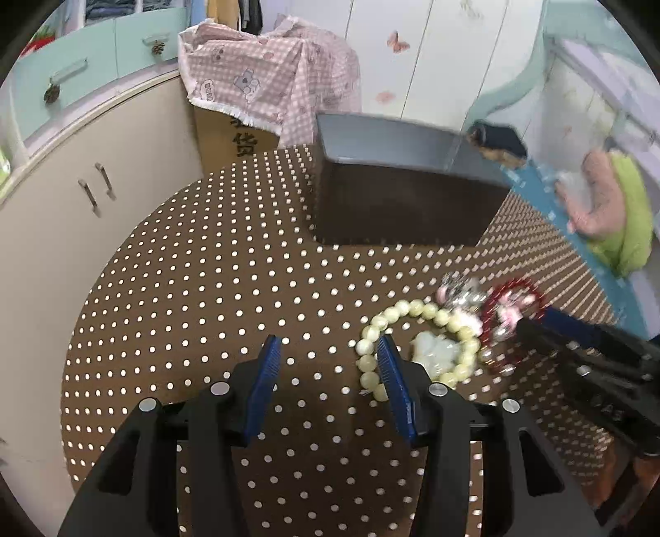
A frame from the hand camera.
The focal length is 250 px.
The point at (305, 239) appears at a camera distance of 18.6 cm.
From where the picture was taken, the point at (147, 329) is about 12.9 cm away.
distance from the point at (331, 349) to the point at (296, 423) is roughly 4.6 cm
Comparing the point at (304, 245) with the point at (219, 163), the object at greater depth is the point at (219, 163).
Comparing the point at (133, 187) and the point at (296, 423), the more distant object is the point at (133, 187).
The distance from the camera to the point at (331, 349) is 14.0 cm.
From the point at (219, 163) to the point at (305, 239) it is 95.5 cm.
